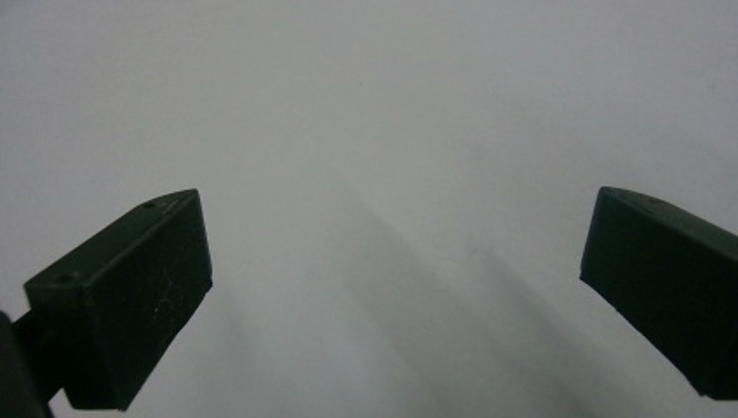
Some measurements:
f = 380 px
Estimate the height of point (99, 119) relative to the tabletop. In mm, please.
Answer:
0 mm
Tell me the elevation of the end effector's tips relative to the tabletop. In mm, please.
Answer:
30 mm
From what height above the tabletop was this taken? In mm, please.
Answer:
134 mm
